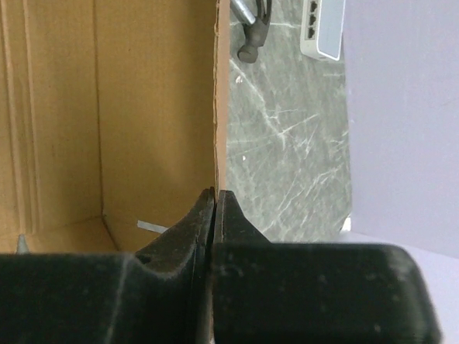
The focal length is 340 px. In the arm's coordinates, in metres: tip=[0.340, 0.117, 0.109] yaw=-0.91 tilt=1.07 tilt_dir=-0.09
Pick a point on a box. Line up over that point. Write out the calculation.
Box: at (62, 73)
Spot straight below the gripper: (111, 171)
Gap right in the image ≈ -0.019 m
Gap up in the image ≈ 0.058 m
Image right, in the arm's axes = (cos(yaw), sin(yaw)) = (cos(-0.91), sin(-0.91)) = (0.614, -0.790)
Image up, in the arm's axes = (-sin(yaw), cos(yaw)) = (0.790, 0.614)
Move = gap right × image right + gap up × image up = -0.019 × (0.614, -0.790) + 0.058 × (0.790, 0.614) = (0.034, 0.051) m
New position = tip + move = (0.340, 0.117) + (0.034, 0.051) = (0.374, 0.168) m
Distance to move = √(0.034² + 0.051²) = 0.061 m
Lined up already (within 0.02 m)? 0.061 ≥ 0.02, so no
